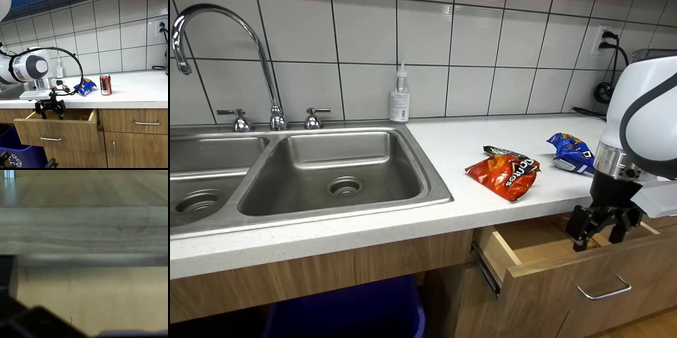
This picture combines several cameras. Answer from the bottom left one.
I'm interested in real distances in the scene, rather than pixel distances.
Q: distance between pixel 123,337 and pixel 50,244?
Somewhere around 0.056 m.

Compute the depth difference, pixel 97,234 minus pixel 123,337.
About 0.042 m further away.

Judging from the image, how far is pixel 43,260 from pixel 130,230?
About 0.038 m, straight-line.

